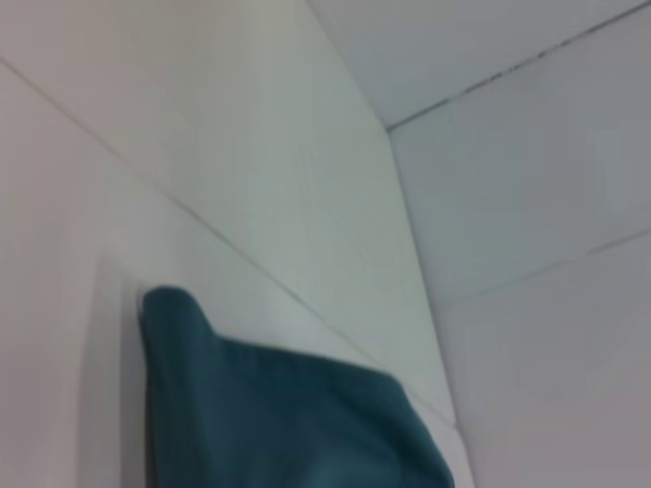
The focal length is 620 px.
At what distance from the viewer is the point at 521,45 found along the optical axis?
103.9cm

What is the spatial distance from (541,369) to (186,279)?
2.082 ft

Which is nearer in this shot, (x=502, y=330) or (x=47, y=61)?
(x=47, y=61)

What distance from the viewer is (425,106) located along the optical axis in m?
1.127

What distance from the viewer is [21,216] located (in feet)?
0.913

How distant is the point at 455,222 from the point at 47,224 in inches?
32.19

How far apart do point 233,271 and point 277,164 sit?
0.185 m

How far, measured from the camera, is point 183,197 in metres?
0.412

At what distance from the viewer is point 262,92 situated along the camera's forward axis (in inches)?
24.78

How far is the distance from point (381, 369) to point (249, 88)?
1.041 feet

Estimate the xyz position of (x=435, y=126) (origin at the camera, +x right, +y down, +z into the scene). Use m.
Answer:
(0.209, -0.219, 1.114)

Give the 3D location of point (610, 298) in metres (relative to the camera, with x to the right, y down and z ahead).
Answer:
(0.397, 0.068, 0.854)

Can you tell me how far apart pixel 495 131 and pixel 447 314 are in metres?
0.328

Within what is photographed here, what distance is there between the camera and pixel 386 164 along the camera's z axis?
1063 millimetres

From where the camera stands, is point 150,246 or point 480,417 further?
point 480,417

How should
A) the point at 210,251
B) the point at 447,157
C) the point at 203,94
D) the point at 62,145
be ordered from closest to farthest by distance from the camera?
the point at 62,145
the point at 210,251
the point at 203,94
the point at 447,157

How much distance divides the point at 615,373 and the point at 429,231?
0.362 metres

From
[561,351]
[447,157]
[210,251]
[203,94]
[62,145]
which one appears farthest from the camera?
[447,157]

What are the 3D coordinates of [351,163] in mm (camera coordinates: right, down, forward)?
(44, -118, 854)

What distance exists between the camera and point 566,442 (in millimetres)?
803

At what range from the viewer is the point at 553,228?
93.7 cm

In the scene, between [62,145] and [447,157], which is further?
[447,157]

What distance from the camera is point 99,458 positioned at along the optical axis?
0.267 meters
